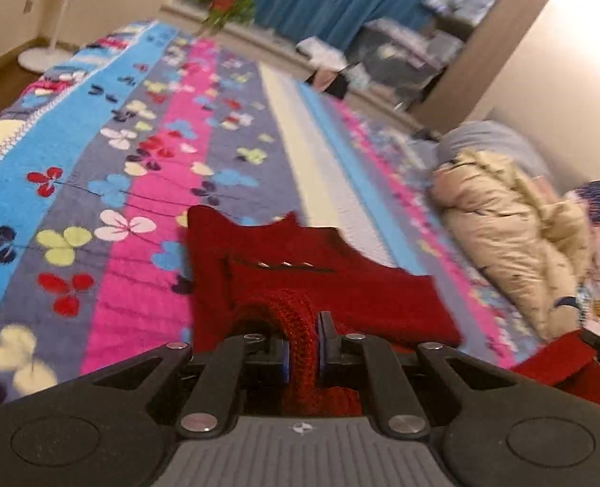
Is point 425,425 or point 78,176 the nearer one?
point 425,425

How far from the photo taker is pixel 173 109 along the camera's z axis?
0.73 metres

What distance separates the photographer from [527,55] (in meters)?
1.94

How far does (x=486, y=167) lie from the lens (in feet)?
3.44

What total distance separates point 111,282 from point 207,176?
311 millimetres

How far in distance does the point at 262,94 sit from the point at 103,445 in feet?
4.05

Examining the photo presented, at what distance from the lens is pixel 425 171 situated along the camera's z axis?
5.237 feet

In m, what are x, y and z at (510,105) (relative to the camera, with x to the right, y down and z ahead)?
(1.499, -0.975, 2.052)

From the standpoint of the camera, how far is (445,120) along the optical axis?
7.937ft

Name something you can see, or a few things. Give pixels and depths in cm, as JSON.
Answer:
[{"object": "dark red ribbed knit sweater", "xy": [316, 278], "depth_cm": 48.4}]

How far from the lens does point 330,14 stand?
231.0cm

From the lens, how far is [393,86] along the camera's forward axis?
7.509 ft

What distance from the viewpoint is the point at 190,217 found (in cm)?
46.0

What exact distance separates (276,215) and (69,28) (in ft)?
6.40

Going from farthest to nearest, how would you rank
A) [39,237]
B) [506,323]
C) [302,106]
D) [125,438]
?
[302,106] > [506,323] > [39,237] > [125,438]

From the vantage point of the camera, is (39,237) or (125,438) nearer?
(125,438)

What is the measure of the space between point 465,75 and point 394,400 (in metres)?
2.73

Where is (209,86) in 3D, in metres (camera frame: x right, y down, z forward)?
(-0.270, -0.465, 0.955)
